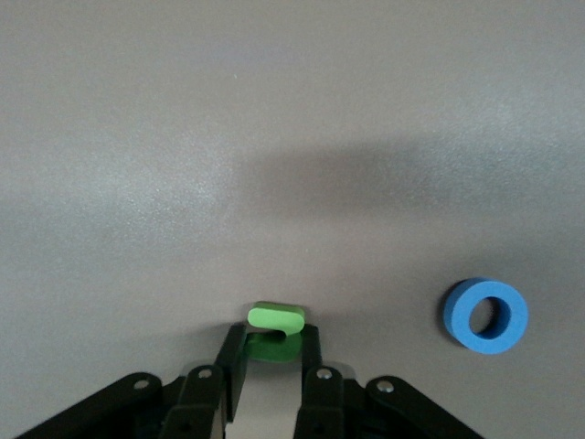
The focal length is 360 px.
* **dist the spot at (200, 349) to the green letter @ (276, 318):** 4.1 cm
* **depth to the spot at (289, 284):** 15.7 cm
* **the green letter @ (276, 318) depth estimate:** 15.0 cm
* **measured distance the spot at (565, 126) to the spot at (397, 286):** 9.8 cm
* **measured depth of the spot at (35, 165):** 15.3 cm
